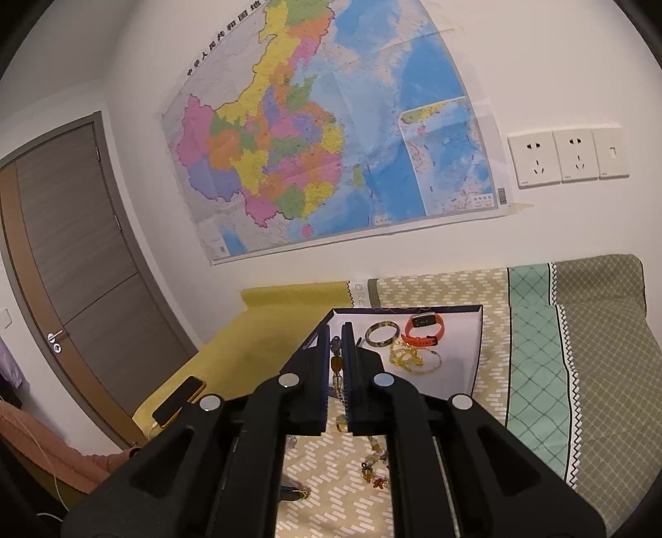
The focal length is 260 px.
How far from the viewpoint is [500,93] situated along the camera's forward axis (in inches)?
10.42

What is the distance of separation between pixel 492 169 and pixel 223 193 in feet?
2.236

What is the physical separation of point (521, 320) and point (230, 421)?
0.408 meters

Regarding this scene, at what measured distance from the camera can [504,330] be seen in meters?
0.316

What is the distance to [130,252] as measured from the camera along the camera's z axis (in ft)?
3.893

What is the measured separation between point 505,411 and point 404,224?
1.192 feet

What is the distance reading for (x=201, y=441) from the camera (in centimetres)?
4.9

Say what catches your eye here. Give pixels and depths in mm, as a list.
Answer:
- phone [180, 399]: 418 mm

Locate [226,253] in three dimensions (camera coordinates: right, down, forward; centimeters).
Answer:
(-36.4, -4.2, 81.5)

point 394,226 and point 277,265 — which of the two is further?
point 277,265

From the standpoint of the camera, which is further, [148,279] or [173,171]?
[148,279]

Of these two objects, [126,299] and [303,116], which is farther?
[126,299]

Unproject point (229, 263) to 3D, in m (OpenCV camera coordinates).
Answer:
(-0.363, -0.009, 0.836)

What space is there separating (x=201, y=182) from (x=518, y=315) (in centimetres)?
89.3

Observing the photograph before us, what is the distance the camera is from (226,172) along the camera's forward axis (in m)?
0.633

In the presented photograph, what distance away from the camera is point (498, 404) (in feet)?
0.727

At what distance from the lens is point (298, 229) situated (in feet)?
1.983

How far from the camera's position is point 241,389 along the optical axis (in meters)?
0.422
